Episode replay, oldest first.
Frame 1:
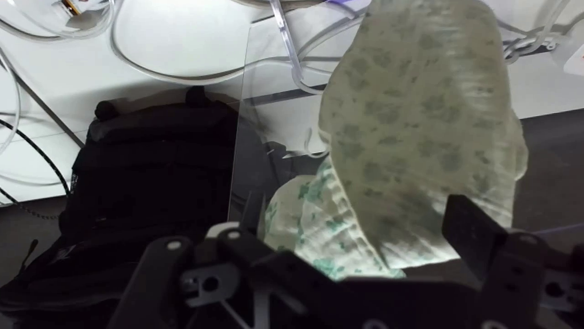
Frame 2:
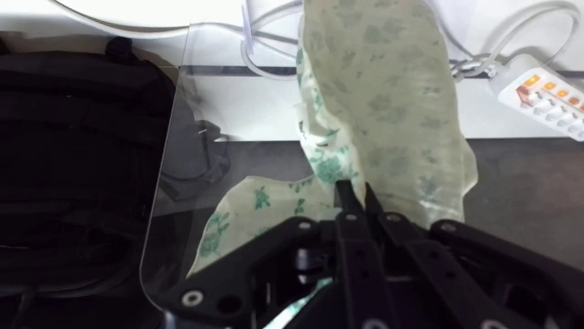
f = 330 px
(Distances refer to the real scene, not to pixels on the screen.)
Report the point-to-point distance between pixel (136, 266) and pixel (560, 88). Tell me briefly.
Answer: ~0.725 metres
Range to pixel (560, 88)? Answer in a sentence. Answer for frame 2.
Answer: Pixel (560, 88) sits about 0.571 metres away.
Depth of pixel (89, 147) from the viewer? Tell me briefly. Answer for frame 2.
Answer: Approximately 0.441 metres.
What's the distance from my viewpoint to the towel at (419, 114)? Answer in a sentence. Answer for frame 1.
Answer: That's 0.214 metres.
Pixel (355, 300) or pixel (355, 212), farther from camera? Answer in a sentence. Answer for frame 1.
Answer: Pixel (355, 212) sits farther back.
